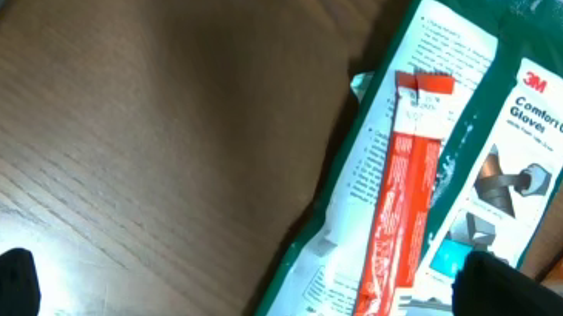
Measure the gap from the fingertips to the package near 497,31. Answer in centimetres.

roughly 24.0cm

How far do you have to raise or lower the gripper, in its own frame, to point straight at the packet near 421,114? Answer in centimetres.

down 5.3cm

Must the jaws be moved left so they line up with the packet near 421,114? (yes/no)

no

